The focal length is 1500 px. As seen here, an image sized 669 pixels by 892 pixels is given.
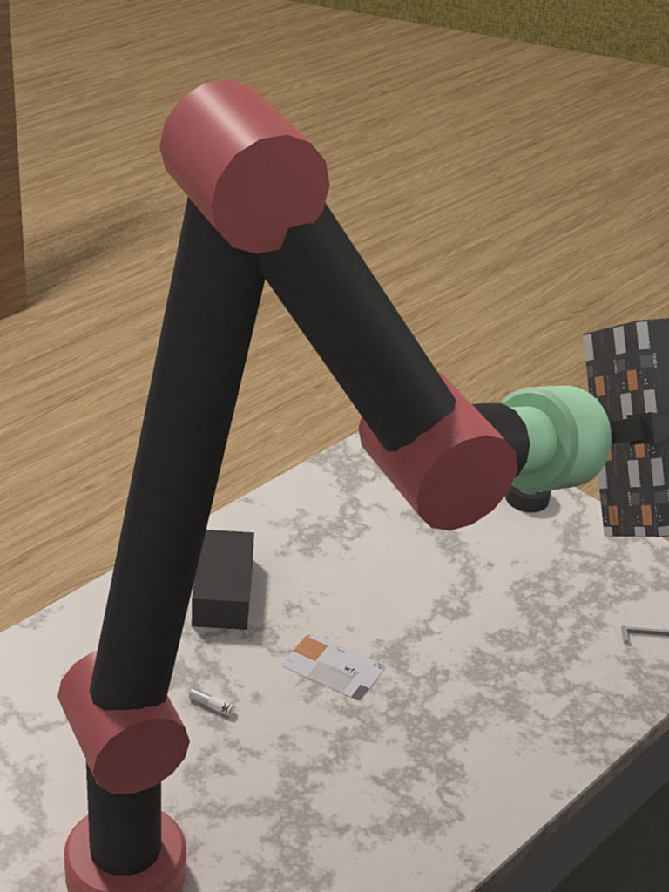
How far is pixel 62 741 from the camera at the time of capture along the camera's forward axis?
1.341 meters

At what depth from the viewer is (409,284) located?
136.88 inches

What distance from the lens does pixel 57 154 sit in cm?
388.9

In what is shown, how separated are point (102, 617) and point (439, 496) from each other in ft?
2.001

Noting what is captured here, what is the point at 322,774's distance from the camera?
1.331m

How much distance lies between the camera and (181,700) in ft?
4.563

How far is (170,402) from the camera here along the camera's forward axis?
950mm

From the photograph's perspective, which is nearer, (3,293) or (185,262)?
(185,262)

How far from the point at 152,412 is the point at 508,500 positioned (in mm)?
768

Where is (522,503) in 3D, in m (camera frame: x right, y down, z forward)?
(0.206, 0.063, 1.648)

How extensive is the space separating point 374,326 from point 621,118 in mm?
3605

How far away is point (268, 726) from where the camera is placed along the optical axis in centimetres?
137.2

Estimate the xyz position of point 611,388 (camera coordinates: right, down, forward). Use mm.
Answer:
(223, -46, 1210)

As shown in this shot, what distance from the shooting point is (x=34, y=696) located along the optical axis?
1.382 metres

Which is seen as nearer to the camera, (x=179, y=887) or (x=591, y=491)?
(x=179, y=887)

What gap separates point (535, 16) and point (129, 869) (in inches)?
156.66

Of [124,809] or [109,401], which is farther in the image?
[109,401]
